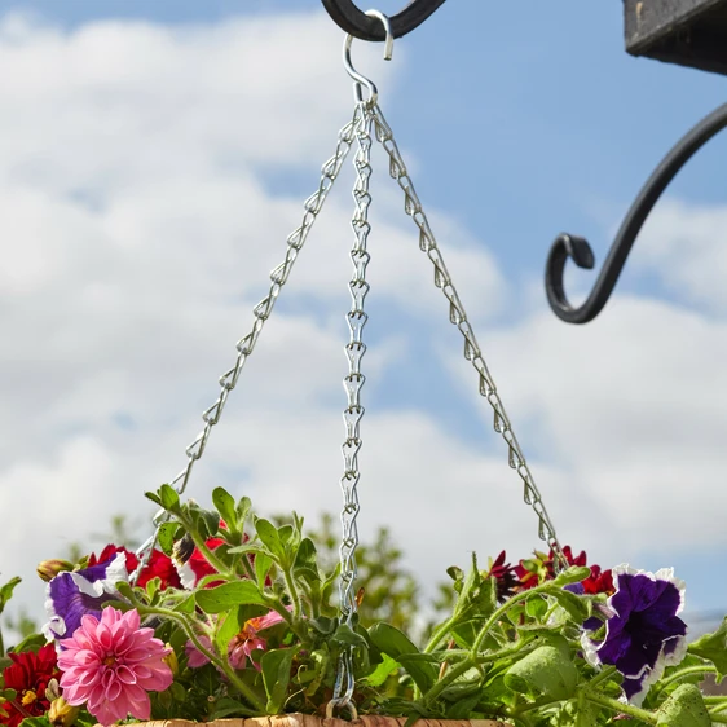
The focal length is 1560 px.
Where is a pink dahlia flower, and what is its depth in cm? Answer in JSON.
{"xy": [113, 666], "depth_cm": 82.6}
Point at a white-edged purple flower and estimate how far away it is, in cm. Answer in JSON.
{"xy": [640, 629], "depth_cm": 85.1}
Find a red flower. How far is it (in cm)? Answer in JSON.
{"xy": [547, 572], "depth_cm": 108.5}
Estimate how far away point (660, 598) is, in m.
0.856
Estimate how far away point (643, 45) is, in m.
1.393
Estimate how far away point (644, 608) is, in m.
0.851
